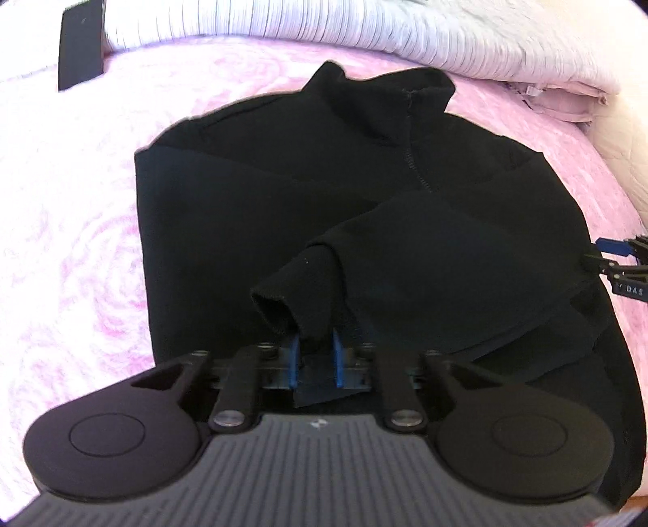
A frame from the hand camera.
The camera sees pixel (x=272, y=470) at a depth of forty-four millimetres.
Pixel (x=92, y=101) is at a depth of two hundred sixty-two millimetres.
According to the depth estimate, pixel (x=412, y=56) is four hundred thirty-seven millimetres from the camera.
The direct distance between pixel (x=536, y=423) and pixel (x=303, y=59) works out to four hundred sixty-eight millimetres.
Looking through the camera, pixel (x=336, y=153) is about two hundred sixty-one millimetres away.
